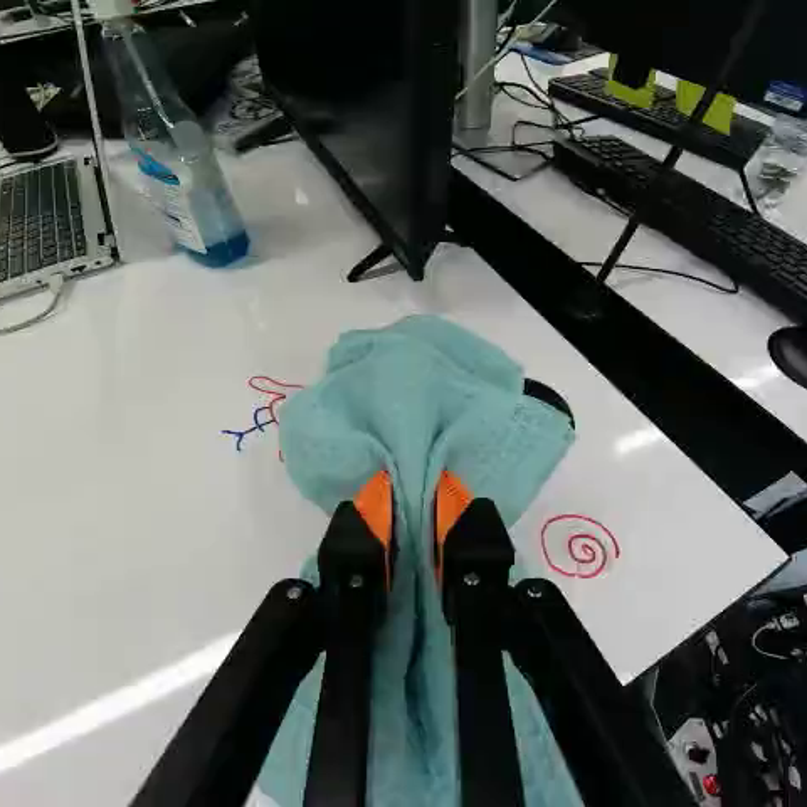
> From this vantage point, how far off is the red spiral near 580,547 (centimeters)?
Close to 28.3 cm.
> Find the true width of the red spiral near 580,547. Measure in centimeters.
Close to 5.6 cm.
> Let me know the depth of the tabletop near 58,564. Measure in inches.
Approximately 10.9 in.
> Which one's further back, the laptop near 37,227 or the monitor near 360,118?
The farther one is the laptop.
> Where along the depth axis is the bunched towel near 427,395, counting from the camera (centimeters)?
Close to 19.2 cm.
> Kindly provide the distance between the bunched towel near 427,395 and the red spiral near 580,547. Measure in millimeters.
About 177 mm apart.
